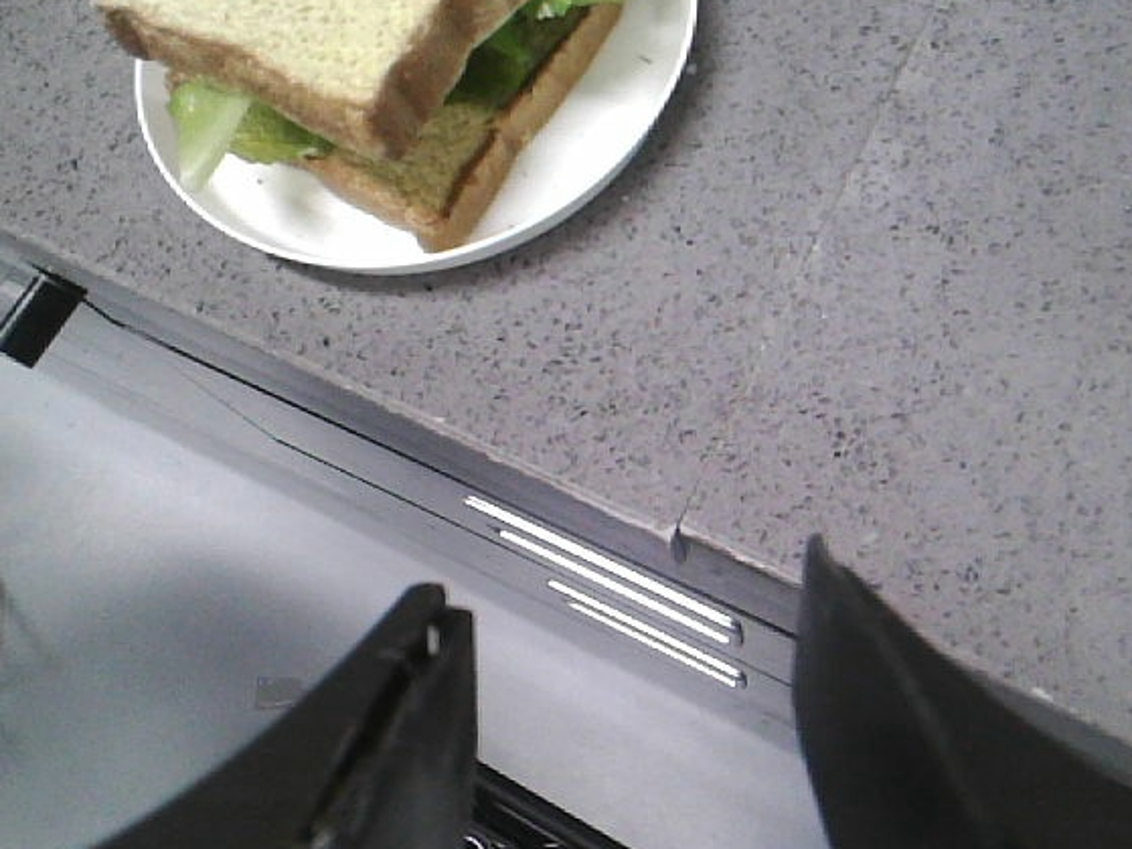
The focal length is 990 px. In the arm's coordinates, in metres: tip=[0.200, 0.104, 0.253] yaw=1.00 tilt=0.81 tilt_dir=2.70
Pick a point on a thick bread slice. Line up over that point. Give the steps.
Thick bread slice: pixel (347, 19)
Spot straight below the gripper: (712, 757)
Offset right in the picture: about -0.079 m
Offset up in the picture: about 0.174 m
Picture right, in the arm's axes = (cos(yaw), sin(yaw)) = (cos(1.00), sin(1.00)) = (0.540, 0.841)
Picture up, in the arm's axes = (-sin(yaw), cos(yaw)) = (-0.841, 0.540)
Move = offset right * picture right + offset up * picture up = -0.079 * (0.540, 0.841) + 0.174 * (-0.841, 0.540) = (-0.189, 0.028) m
Target = tip + move = (0.200, 0.104) + (-0.189, 0.028) = (0.011, 0.132) m
Distance to move = sqrt((-0.189)^2 + 0.028^2) = 0.191 m
Lined up before the move (within 0.02 m)? 0.191 >= 0.02, so no
